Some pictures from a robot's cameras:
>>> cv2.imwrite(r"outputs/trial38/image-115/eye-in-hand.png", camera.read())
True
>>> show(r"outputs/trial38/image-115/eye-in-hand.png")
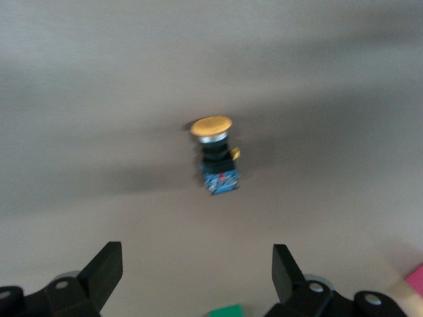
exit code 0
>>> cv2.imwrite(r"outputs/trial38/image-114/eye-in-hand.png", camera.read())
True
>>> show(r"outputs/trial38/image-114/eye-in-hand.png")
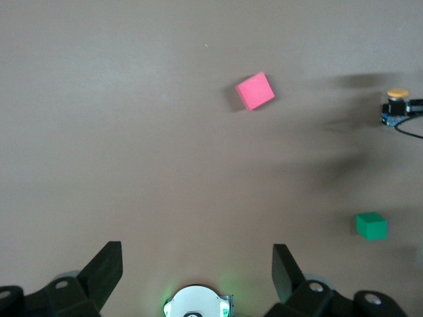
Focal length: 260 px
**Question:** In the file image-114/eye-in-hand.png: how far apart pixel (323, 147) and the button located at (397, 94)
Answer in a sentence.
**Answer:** The real-world distance between pixel (323, 147) and the button located at (397, 94) is approximately 18.5cm.

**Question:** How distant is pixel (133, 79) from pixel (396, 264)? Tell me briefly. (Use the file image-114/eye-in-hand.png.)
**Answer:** Taking depth into account, pixel (396, 264) and pixel (133, 79) are 85.8cm apart.

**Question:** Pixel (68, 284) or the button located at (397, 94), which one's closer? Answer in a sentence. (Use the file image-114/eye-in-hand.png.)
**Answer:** Between the button located at (397, 94) and pixel (68, 284), the lens is nearest to pixel (68, 284).

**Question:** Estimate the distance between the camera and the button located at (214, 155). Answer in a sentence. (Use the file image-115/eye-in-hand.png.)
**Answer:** Relative to the camera, the button located at (214, 155) sits at a depth of 26.1cm.

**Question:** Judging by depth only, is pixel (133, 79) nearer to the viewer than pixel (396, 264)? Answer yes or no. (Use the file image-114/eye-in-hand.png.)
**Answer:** Yes.

